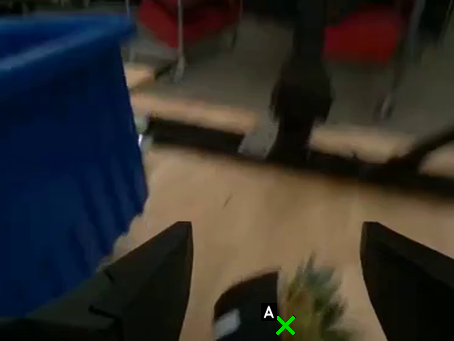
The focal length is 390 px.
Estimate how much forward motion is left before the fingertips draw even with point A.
13.8 cm

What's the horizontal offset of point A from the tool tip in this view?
right by 1.9 cm

